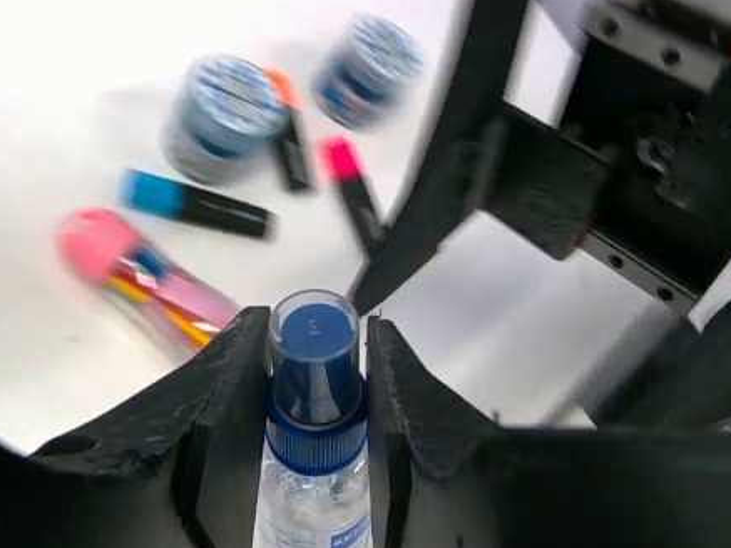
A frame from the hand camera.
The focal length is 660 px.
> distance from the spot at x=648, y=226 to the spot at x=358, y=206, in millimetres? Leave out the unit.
316
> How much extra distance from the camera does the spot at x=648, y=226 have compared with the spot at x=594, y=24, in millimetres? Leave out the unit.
33
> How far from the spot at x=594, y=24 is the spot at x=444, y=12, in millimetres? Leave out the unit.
534
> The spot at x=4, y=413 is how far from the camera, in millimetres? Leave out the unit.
359
